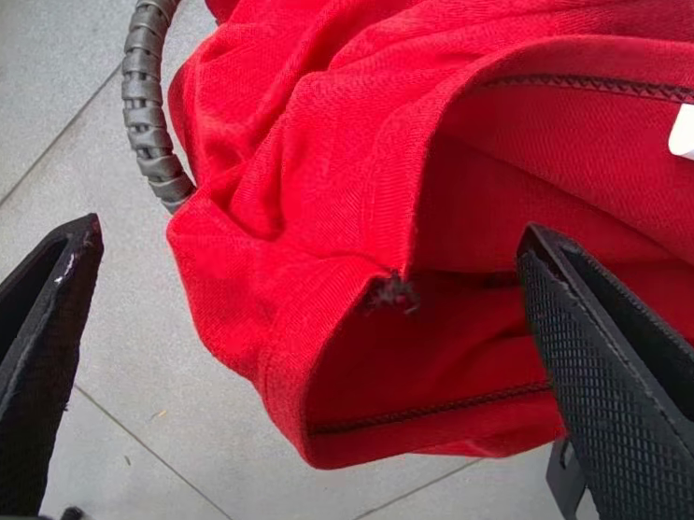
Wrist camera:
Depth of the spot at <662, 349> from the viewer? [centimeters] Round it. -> 10 centimeters or so.
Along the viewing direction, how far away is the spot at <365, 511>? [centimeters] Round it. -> Roughly 80 centimeters from the viewpoint.
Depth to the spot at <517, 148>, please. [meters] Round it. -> Maybe 0.14 meters.
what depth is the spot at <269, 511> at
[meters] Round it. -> It's 0.81 meters away.
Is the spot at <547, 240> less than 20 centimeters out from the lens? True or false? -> True
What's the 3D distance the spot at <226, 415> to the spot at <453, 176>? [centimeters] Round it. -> Roughly 65 centimeters.
